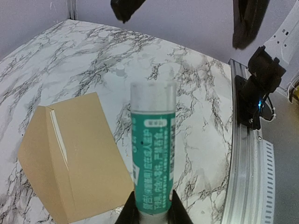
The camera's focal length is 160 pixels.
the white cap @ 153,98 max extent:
1.7cm
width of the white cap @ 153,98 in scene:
1.1cm
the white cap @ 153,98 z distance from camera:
5.7cm
